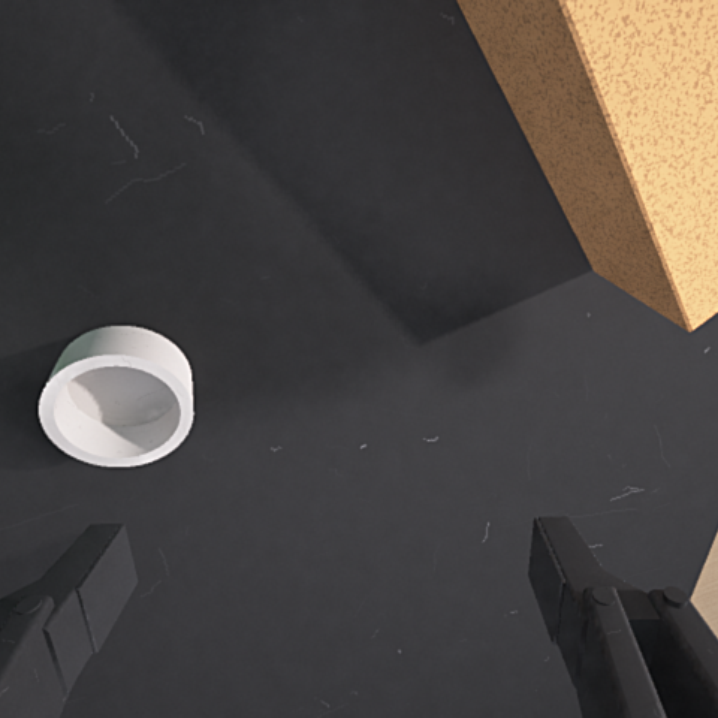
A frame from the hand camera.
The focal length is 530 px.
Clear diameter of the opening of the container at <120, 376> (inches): 1.3 inches
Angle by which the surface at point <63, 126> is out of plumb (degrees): 90 deg
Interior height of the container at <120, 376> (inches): 0.6 inches
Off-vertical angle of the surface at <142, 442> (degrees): 2 deg
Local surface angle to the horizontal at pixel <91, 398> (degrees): 0 deg
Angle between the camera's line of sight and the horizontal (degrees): 55 deg
